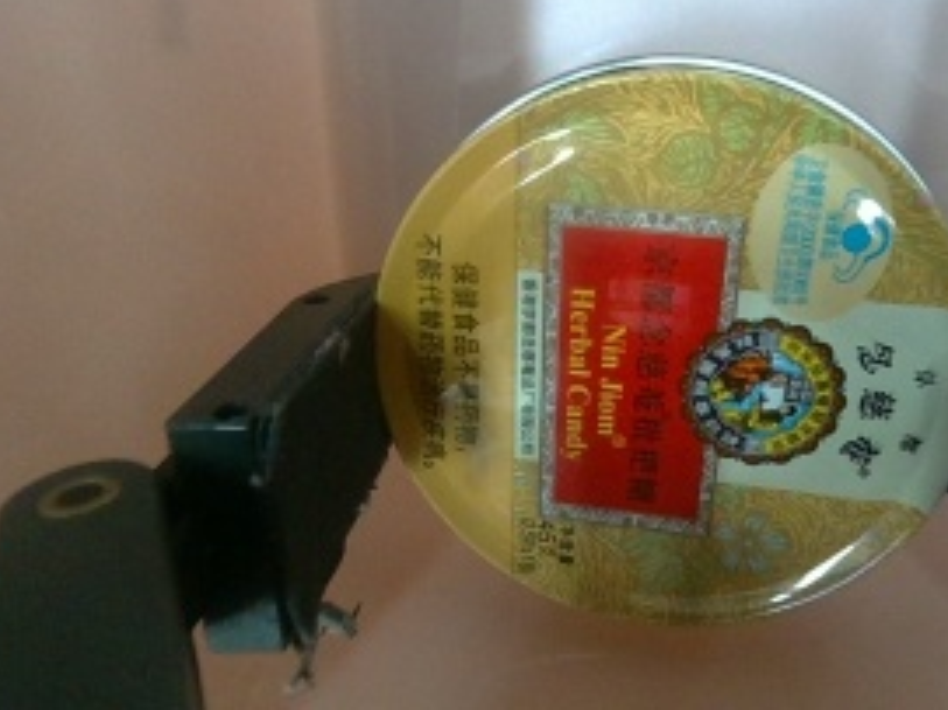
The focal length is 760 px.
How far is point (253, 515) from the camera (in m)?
0.067
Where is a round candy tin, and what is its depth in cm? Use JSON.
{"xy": [680, 316], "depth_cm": 8.1}
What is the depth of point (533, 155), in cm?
7.9
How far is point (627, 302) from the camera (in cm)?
8.2
